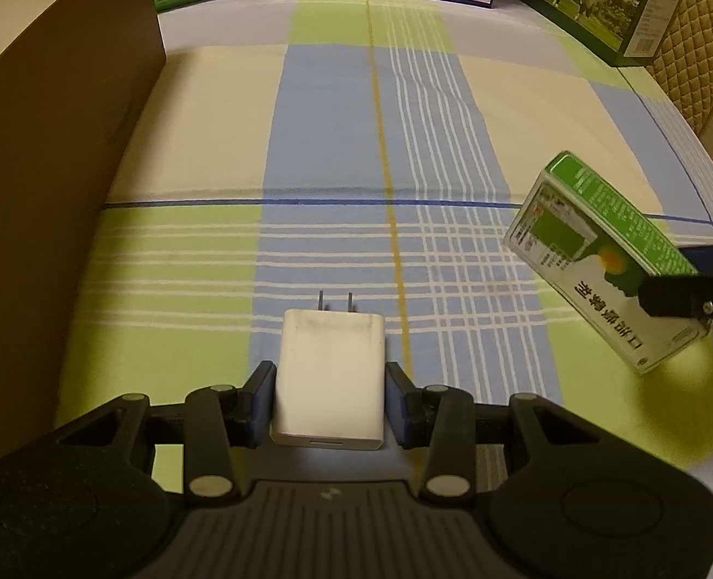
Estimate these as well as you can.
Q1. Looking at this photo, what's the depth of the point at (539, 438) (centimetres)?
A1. about 7 cm

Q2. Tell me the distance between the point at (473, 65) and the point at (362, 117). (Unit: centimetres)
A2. about 13 cm

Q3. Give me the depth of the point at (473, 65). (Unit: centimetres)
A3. about 30 cm

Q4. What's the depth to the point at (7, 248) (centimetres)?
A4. about 11 cm

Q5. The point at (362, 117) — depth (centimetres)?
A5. about 25 cm

